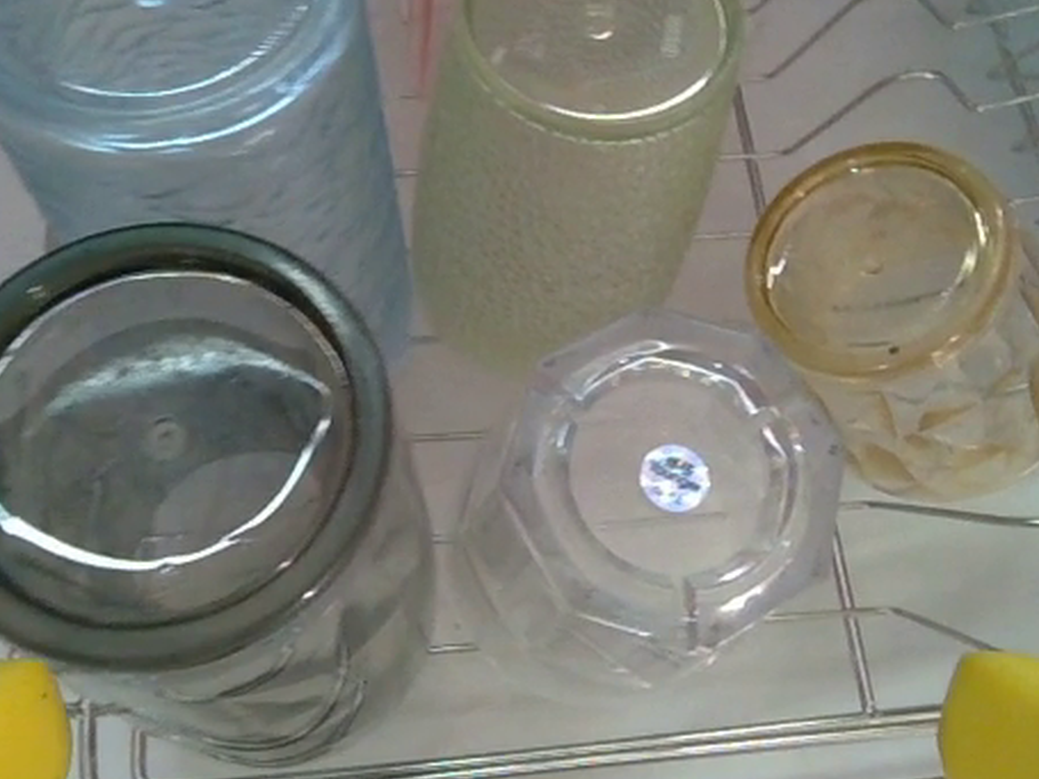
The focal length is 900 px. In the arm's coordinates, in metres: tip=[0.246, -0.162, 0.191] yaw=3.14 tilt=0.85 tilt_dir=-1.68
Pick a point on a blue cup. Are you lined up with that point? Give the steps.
Blue cup: pixel (156, 28)
Where the gripper would land if it went straight down: (431, 728)
Offset right in the image ~ -0.051 m
Offset up in the image ~ 0.098 m
Image right, in the arm's axes = (cos(yaw), sin(yaw)) = (cos(3.14), sin(3.14)) = (-1.000, 0.002)
Image up, in the arm's axes = (-sin(yaw), cos(yaw)) = (-0.002, -1.000)
Move = offset right * image right + offset up * image up = -0.051 * (-1.000, 0.002) + 0.098 * (-0.002, -1.000) = (0.051, -0.098) m
Goal = tip + move = (0.246, -0.162) + (0.051, -0.098) = (0.297, -0.260) m
Length of the move = sqrt(0.051**2 + (-0.098)**2) = 0.110 m
Lined up (within 0.02 m)? 0.110 >= 0.02, so no
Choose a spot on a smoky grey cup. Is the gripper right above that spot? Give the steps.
Smoky grey cup: pixel (156, 439)
Where the gripper would land if it went straight down: (431, 728)
Offset right in the image ~ -0.043 m
Offset up in the image ~ 0.033 m
Image right, in the arm's axes = (cos(yaw), sin(yaw)) = (cos(3.14), sin(3.14)) = (-1.000, 0.002)
Image up, in the arm's axes = (-sin(yaw), cos(yaw)) = (-0.002, -1.000)
Move = offset right * image right + offset up * image up = -0.043 * (-1.000, 0.002) + 0.033 * (-0.002, -1.000) = (0.043, -0.033) m
Goal = tip + move = (0.246, -0.162) + (0.043, -0.033) = (0.289, -0.195) m
Length of the move = sqrt(0.043**2 + (-0.033)**2) = 0.054 m
Lined up (within 0.02 m)? 0.054 >= 0.02, so no
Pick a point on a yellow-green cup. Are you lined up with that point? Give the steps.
Yellow-green cup: pixel (592, 71)
Where the gripper would land if it went straight down: (431, 728)
Offset right in the image ~ 0.023 m
Offset up in the image ~ 0.113 m
Image right, in the arm's axes = (cos(yaw), sin(yaw)) = (cos(3.14), sin(3.14)) = (-1.000, 0.002)
Image up, in the arm's axes = (-sin(yaw), cos(yaw)) = (-0.002, -1.000)
Move = offset right * image right + offset up * image up = 0.023 * (-1.000, 0.002) + 0.113 * (-0.002, -1.000) = (-0.023, -0.113) m
Goal = tip + move = (0.246, -0.162) + (-0.023, -0.113) = (0.223, -0.275) m
Length of the move = sqrt((-0.023)**2 + (-0.113)**2) = 0.115 m
Lined up (within 0.02 m)? 0.115 >= 0.02, so no
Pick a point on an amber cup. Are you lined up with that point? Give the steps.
Amber cup: pixel (898, 291)
Where the gripper would land if it went straight down: (431, 728)
Offset right in the image ~ 0.095 m
Offset up in the image ~ 0.085 m
Image right, in the arm's axes = (cos(yaw), sin(yaw)) = (cos(3.14), sin(3.14)) = (-1.000, 0.002)
Image up, in the arm's axes = (-sin(yaw), cos(yaw)) = (-0.002, -1.000)
Move = offset right * image right + offset up * image up = 0.095 * (-1.000, 0.002) + 0.085 * (-0.002, -1.000) = (-0.095, -0.085) m
Goal = tip + move = (0.246, -0.162) + (-0.095, -0.085) = (0.151, -0.247) m
Length of the move = sqrt((-0.095)**2 + (-0.085)**2) = 0.127 m
Lined up (within 0.02 m)? 0.127 >= 0.02, so no
